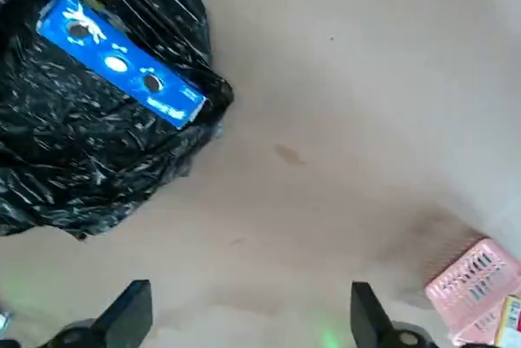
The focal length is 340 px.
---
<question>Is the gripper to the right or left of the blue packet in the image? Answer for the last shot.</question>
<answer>right</answer>
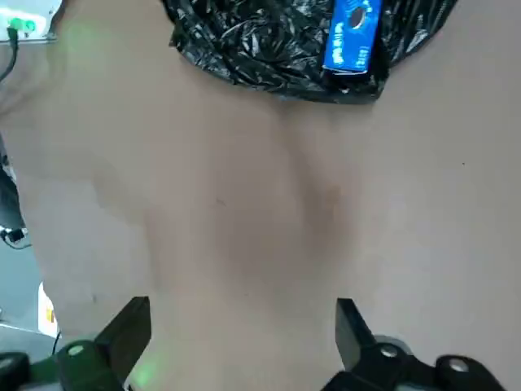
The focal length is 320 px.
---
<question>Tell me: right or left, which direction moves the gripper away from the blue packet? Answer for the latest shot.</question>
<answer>left</answer>
